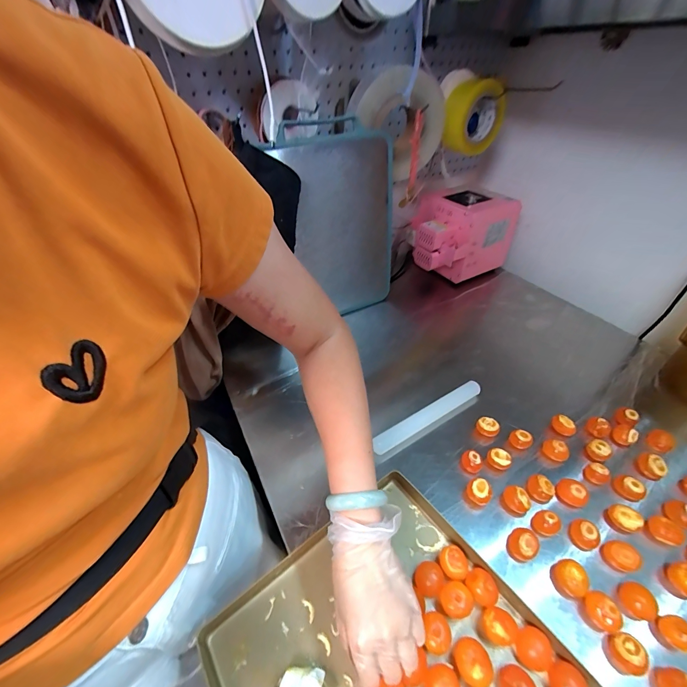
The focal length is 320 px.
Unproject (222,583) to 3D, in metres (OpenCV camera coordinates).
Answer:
(-0.146, 0.292, 0.389)

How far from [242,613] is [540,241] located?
1206mm

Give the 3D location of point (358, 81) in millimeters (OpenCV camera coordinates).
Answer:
(30, -527, 644)

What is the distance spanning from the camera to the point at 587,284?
3.406 ft

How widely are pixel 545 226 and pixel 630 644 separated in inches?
40.46

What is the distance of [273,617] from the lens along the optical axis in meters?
0.347

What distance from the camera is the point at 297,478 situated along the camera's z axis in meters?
0.464

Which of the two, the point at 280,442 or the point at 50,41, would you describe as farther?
the point at 280,442

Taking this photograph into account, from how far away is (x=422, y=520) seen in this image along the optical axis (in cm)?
41.4

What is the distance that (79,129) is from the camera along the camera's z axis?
5.45 inches

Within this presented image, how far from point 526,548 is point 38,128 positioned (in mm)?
529

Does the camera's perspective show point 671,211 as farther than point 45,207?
Yes

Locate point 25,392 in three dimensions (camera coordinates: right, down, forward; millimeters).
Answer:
(-137, 21, 138)

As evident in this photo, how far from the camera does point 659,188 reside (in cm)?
75.8

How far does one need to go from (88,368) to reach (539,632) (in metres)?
0.456

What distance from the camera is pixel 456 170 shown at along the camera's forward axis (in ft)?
2.863

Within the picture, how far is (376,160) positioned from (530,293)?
1.584ft

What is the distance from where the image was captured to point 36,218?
5.24 inches

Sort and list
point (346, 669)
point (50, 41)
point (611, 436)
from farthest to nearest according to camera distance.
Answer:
1. point (611, 436)
2. point (346, 669)
3. point (50, 41)

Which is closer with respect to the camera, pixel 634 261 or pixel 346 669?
pixel 346 669

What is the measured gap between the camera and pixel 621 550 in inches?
14.52

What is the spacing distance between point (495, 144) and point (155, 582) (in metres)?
1.165

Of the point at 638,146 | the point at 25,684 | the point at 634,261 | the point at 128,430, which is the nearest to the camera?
the point at 128,430
